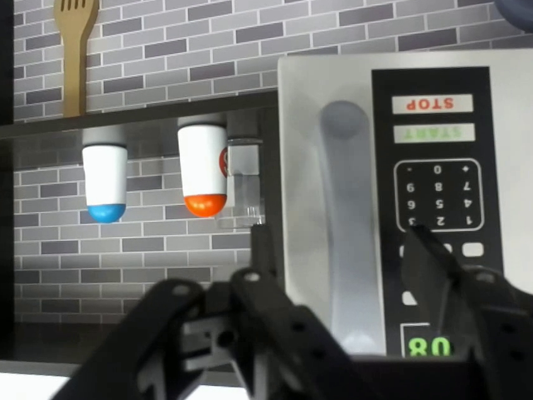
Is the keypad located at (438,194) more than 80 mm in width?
No
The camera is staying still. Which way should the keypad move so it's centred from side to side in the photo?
Left
